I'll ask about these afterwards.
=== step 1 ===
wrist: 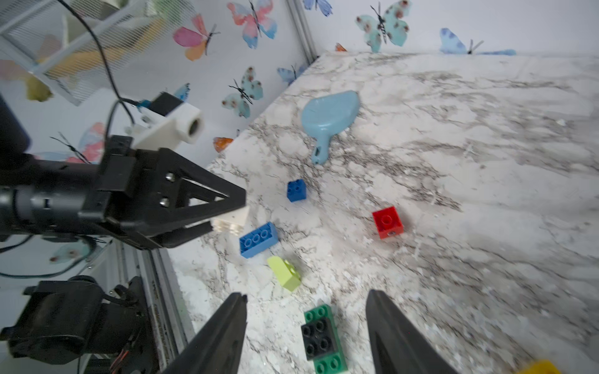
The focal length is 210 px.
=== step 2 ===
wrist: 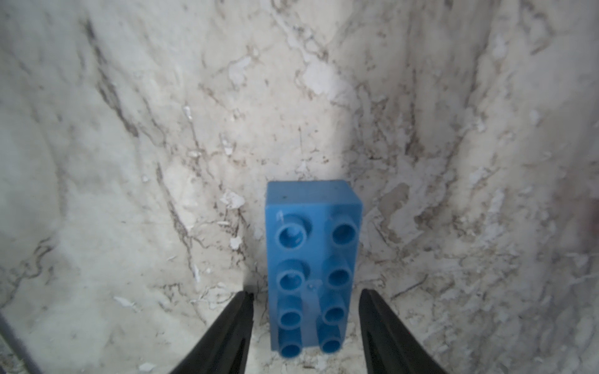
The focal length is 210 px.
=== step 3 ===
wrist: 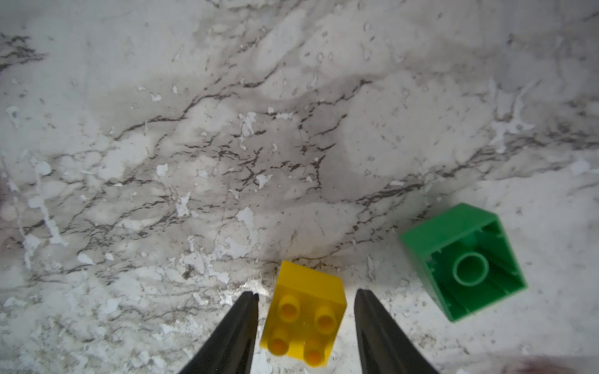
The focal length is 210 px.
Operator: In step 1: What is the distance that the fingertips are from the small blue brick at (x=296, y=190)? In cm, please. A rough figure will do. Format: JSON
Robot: {"value_cm": 29}
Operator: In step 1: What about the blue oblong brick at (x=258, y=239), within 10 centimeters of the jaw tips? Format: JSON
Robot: {"value": false}
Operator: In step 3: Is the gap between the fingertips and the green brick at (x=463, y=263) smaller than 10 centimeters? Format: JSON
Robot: {"value": true}
